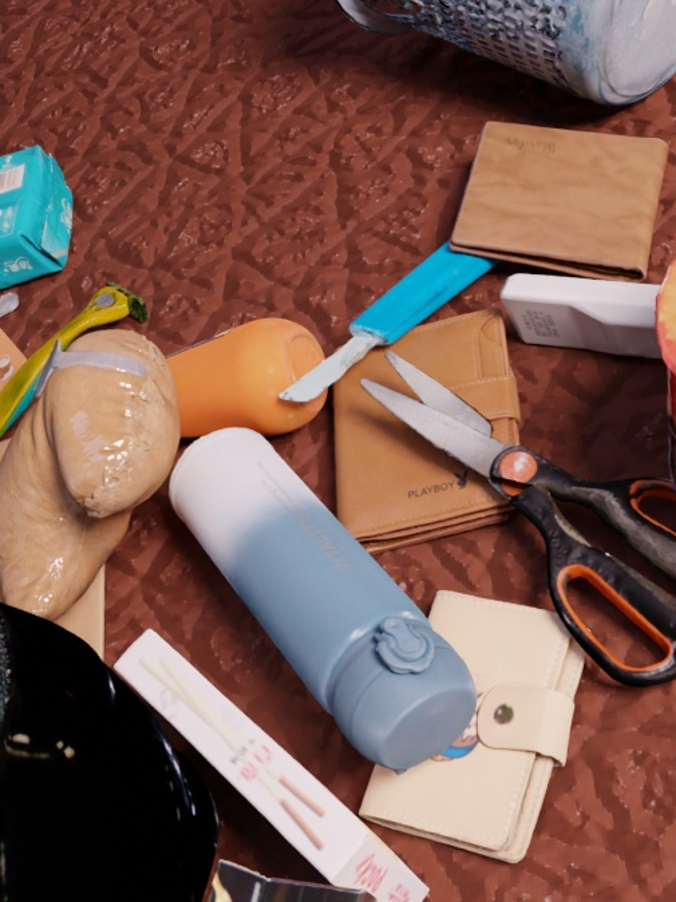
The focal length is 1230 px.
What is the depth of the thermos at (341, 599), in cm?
59.8
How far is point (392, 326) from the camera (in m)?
0.694
